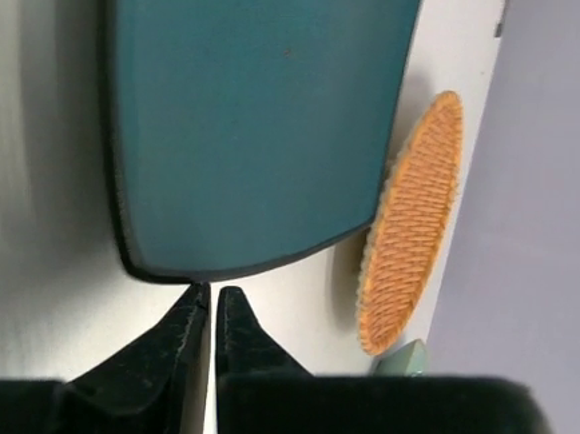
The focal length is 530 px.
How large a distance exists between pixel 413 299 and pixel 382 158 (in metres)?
0.184

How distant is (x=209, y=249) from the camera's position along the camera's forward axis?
0.534 ft

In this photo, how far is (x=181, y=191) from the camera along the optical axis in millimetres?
146

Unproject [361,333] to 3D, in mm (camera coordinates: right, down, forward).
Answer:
(41, 67, 308)

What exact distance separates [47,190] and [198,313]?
1.83 inches

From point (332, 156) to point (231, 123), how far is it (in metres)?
0.072

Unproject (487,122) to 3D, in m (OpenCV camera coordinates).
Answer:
(0.219, -0.106, 0.618)

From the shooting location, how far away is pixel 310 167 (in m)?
0.209

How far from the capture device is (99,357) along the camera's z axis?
0.490ft

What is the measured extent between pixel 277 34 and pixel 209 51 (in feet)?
0.109

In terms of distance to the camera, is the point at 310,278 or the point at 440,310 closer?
the point at 310,278

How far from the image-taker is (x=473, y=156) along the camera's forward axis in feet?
2.073

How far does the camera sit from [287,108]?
18.3 cm

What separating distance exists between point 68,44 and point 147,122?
2.5 centimetres

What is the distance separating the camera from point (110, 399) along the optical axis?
2.64 inches

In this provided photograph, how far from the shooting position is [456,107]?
0.355 m

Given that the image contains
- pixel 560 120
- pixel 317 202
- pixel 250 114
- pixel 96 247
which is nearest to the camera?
pixel 96 247

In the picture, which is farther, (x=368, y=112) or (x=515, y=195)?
(x=515, y=195)

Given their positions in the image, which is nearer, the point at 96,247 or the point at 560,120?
the point at 96,247

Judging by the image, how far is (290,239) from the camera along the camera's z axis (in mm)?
210

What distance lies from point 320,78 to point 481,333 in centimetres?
58.7

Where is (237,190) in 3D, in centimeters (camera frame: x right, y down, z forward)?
(-1.7, -0.9, 16.9)

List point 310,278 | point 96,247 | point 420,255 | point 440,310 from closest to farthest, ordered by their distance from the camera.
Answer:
point 96,247
point 310,278
point 420,255
point 440,310
